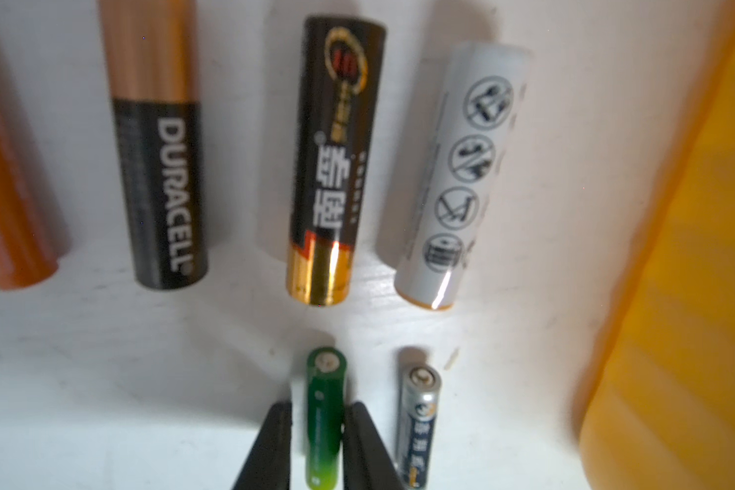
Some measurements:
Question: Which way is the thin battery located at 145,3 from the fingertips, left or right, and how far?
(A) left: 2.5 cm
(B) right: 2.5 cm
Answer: (A) left: 2.5 cm

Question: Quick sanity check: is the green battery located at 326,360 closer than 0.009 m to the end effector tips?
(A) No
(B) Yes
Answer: (A) No

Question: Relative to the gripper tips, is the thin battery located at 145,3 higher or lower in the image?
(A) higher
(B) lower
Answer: (A) higher

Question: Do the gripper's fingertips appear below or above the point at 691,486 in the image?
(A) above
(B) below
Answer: (A) above

